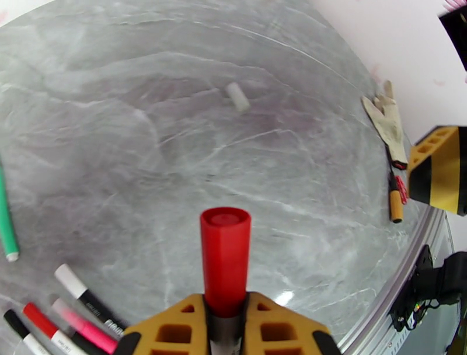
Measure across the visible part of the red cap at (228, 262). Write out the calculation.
Actual size ≈ 1.4 cm
Edge pixels: (203, 262), (247, 262)
Size in pixels = 247 − 203 = 44 px
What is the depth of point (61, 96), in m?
0.22
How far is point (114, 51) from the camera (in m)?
0.26
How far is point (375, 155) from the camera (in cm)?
37.6
